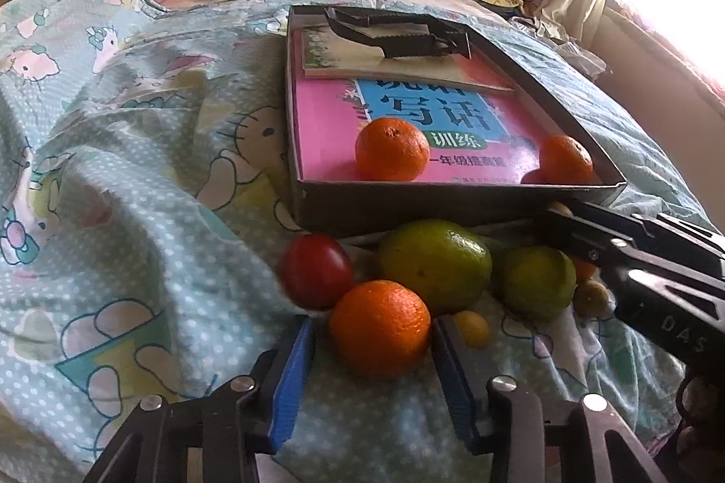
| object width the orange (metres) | 0.038 |
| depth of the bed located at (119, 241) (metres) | 0.117 |
